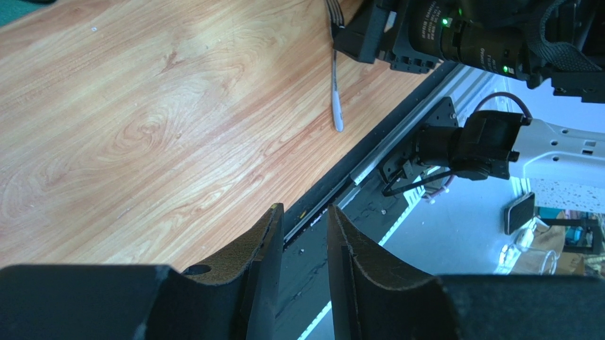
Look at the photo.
Operator: which is nearer, pixel (286, 97) or pixel (241, 248)
Robot: pixel (241, 248)
Operator: which is nearer, pixel (493, 217) or pixel (321, 97)
Robot: pixel (321, 97)
Operator: which is nearer, pixel (483, 193) or pixel (372, 40)
Robot: pixel (372, 40)
Operator: What is the depth value of pixel (108, 178)? No need to be exact.
Robot: around 264mm
Operator: How distant is pixel (241, 248) from pixel (108, 178)? No need to be exact.
Robot: around 232mm
Operator: For the log: distance between pixel (372, 40) and pixel (286, 97)? No need to be exact.
Robot: around 110mm
Operator: how far away is pixel (493, 217) from pixel (483, 193)
No need to be exact.
Robot: around 89mm
